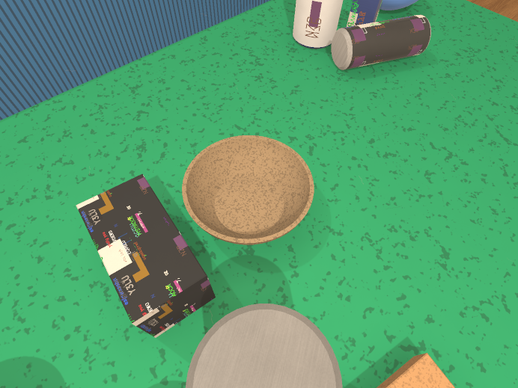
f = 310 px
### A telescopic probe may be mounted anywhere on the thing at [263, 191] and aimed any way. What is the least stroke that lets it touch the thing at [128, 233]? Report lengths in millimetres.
Approximately 16mm.

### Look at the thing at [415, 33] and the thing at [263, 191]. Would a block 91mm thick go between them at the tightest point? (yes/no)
Yes.

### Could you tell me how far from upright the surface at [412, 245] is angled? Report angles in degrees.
Approximately 90 degrees.

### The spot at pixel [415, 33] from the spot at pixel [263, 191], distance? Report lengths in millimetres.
Approximately 320mm.

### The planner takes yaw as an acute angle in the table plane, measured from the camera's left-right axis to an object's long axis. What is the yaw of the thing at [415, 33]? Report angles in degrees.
Approximately 19 degrees.

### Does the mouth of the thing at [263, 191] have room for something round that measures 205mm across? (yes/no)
No.

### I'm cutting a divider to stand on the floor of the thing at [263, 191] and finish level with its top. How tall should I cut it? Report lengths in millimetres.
Approximately 36mm.

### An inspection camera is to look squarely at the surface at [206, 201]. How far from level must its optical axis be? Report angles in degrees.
Approximately 40 degrees.

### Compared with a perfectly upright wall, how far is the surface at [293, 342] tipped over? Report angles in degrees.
Approximately 90 degrees.

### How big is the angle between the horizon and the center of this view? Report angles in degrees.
Approximately 56 degrees.

